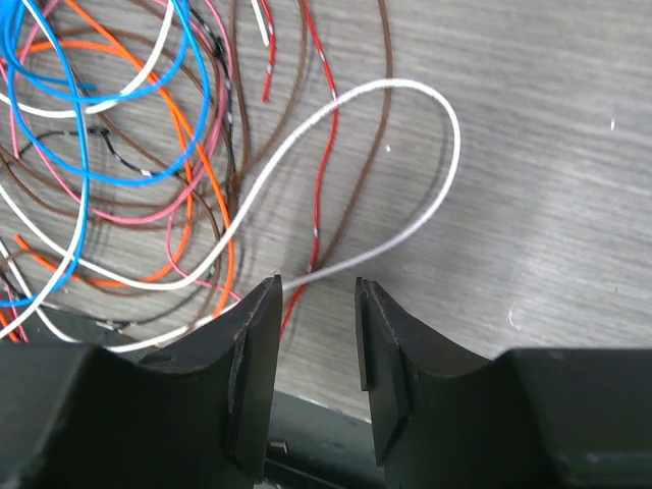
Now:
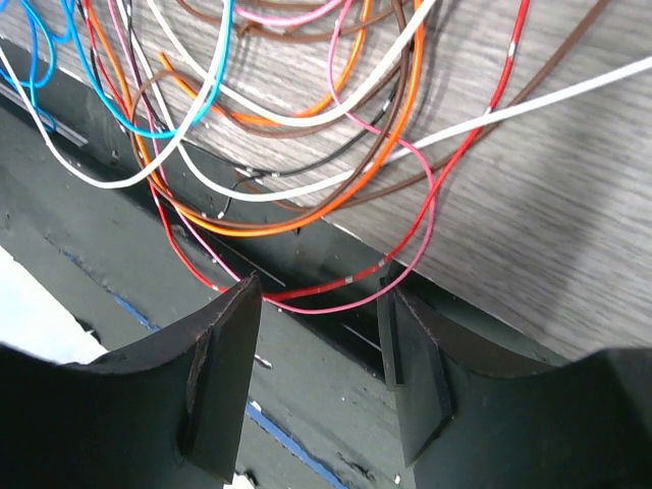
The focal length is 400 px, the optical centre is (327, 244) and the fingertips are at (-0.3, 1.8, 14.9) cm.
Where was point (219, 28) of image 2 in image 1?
[75, 218]
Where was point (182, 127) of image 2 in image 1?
[42, 294]
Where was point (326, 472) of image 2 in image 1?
out of view
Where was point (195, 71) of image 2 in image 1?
[52, 249]
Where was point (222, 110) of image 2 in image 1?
[80, 278]
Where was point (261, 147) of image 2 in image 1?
[118, 304]
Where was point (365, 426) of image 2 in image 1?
out of view
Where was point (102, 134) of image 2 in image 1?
out of view
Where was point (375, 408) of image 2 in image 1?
out of view
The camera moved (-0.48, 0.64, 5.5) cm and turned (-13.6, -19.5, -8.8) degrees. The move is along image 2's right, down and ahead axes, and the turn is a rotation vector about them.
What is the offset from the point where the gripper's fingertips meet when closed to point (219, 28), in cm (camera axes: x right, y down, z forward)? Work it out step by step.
Same point in image 1: (75, 218)
Lens distortion: small
With the camera's turn undone = (75, 218) rotated by (13.6, 19.5, 8.8) degrees = (242, 103)
Parallax in y = 103 - 28 = 75 px
Pixels from centre = 103 - 244 = -141 px
Depth = (focal length · move down - pixels from centre · move ahead) / parallax = (400 · 0.64 - (-141) · 5.5) / 75 = (256 - (-775.5)) / 75 = 1031.5 / 75 = 13.8 cm
Right of the camera = (x - centre x) · depth / focal length = (219 - 327) · 13.8 / 400 = -3.7 cm
Down from the camera = (y - centre y) · depth / focal length = (28 - 244) · 13.8 / 400 = -7.5 cm
Offset = (right, down, depth) - fingertips = (-3.7, -7.5, 13.8) - (-0.3, 1.8, 14.9) = (-3.4, -9.3, -1.1) cm
Between the fingers? no
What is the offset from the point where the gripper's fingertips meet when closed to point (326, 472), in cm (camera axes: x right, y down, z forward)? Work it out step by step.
Same point in image 1: out of view, so can't triangulate
Depth ≈ 16.9 cm
Right of the camera = (x - centre x) · depth / focal length = (326 - 327) · 16.9 / 400 = 0.0 cm
Down from the camera = (y - centre y) · depth / focal length = (472 - 244) · 16.9 / 400 = 9.6 cm
Offset = (right, down, depth) - fingertips = (0.0, 9.6, 16.9) - (-0.3, 1.8, 14.9) = (0.3, 7.8, 2.0) cm
Between the fingers? no
